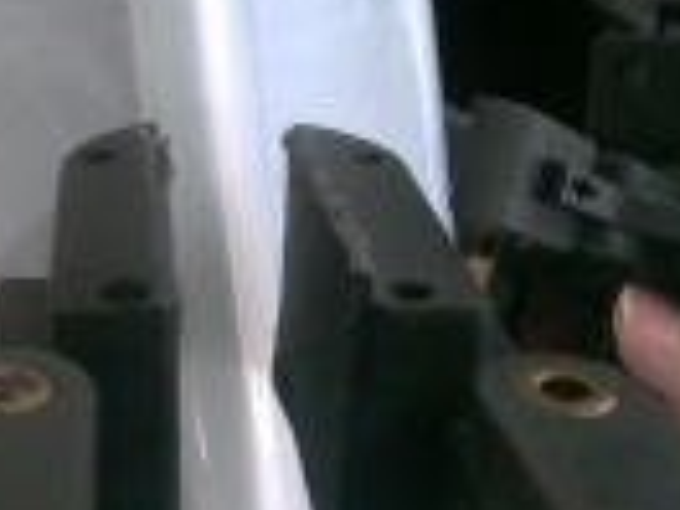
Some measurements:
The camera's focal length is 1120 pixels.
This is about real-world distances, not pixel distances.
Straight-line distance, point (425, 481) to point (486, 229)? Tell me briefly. The 3D distance between point (425, 481) and point (486, 229) comes to 0.146 m.
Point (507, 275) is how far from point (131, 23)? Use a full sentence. Point (507, 275) lies at a distance from point (131, 23) of about 0.161 m.
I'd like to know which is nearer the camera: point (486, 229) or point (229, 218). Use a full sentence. Between point (486, 229) and point (229, 218), the one that comes first in depth is point (229, 218).
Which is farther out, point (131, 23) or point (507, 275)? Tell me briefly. For point (131, 23) versus point (507, 275), the deeper object is point (507, 275).
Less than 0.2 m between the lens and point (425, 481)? yes
